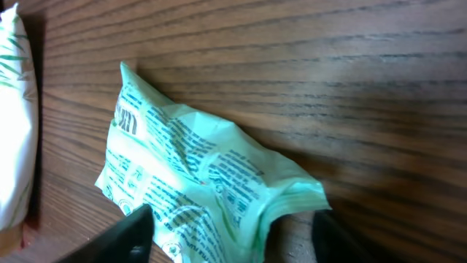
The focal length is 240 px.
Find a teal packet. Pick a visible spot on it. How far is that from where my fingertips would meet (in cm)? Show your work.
Where the fingertips would meet: pixel (230, 217), depth ≈ 9.5 cm
Teal packet: pixel (220, 185), depth ≈ 9.8 cm
Forward = object depth - fingertip depth = 9.8 - 9.5 = 0.3 cm
Right of the fingertips ≈ -0.4 cm
Down from the fingertips ≈ -1.2 cm
Total distance = sqrt(forward^2 + right^2 + down^2) = sqrt(0.3^2 + (-0.4)^2 + (-1.2)^2) = 1.3 cm
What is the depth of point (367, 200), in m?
0.091
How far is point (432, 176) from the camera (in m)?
0.081
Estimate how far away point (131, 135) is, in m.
0.120
